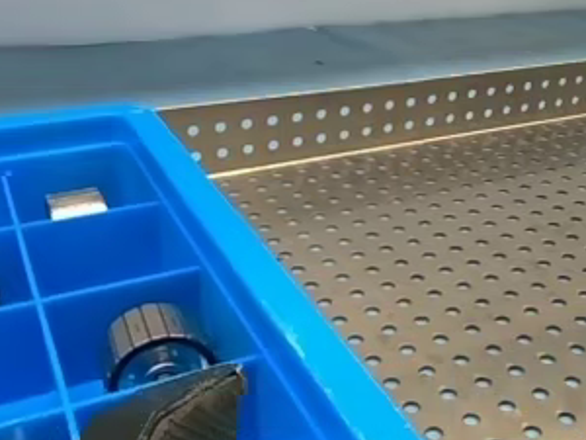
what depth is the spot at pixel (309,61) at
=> Roughly 64.1 cm.
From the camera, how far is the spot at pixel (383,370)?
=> Roughly 29.0 cm.
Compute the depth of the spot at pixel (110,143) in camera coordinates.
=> Roughly 34.2 cm.
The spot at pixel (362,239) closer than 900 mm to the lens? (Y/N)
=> Y.
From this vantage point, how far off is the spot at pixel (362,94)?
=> Roughly 48.7 cm.
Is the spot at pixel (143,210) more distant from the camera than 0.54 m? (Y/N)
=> N.
